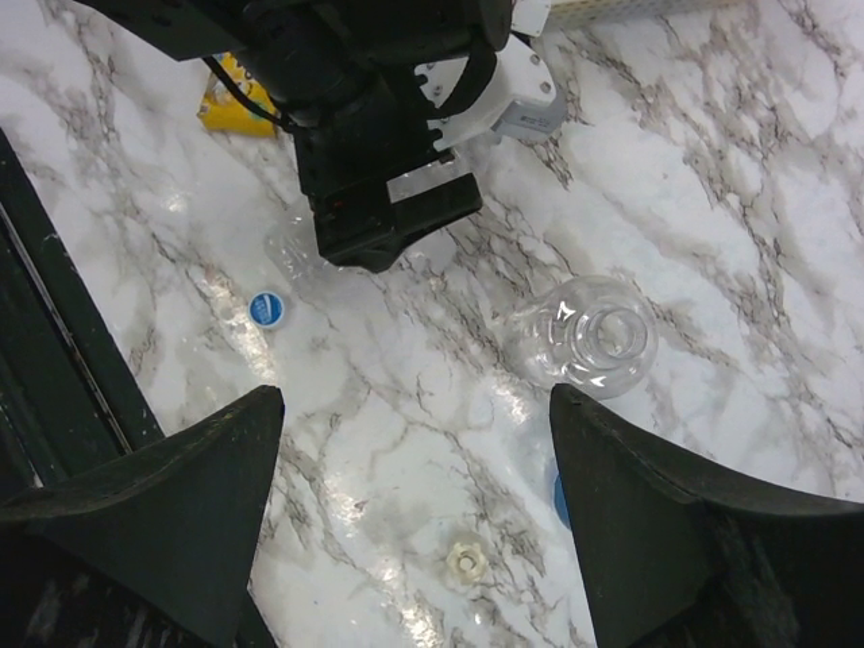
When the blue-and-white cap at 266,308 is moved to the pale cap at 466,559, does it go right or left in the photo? Right
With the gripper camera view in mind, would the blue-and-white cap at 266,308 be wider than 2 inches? No
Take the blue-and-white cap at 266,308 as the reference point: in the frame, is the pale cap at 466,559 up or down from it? Down
